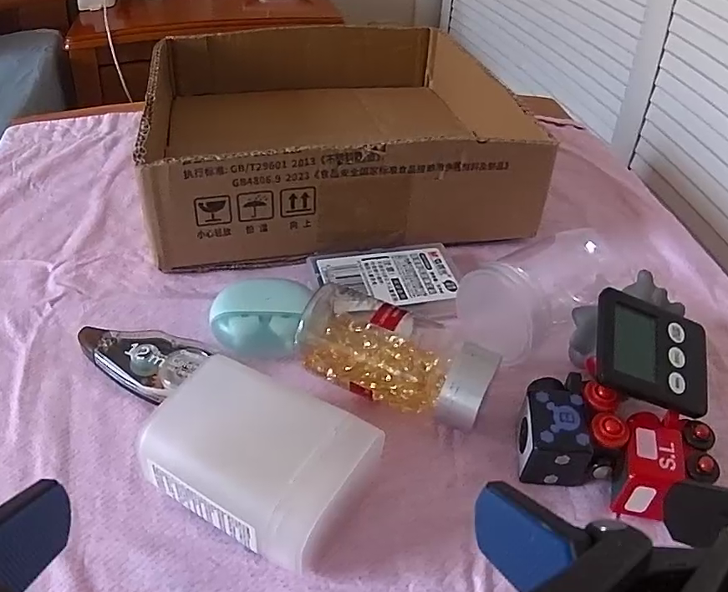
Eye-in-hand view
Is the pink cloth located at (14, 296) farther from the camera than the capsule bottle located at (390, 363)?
Yes.
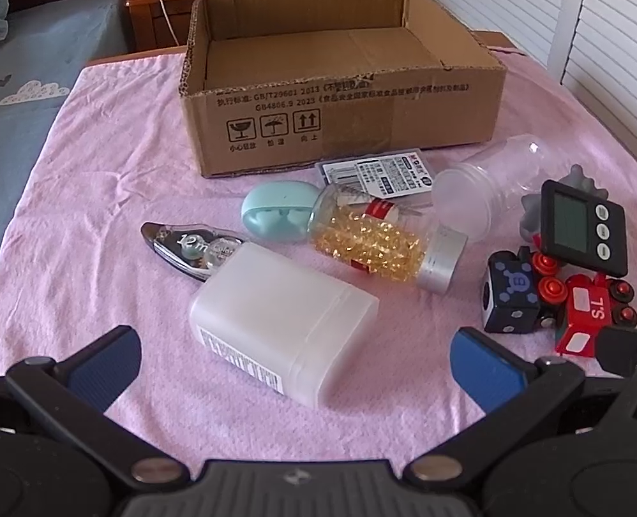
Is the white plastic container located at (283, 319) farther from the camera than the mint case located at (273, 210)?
No.
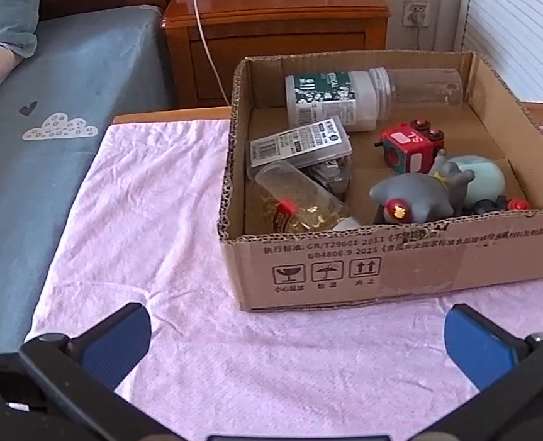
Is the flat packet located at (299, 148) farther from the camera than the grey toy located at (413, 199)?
Yes.
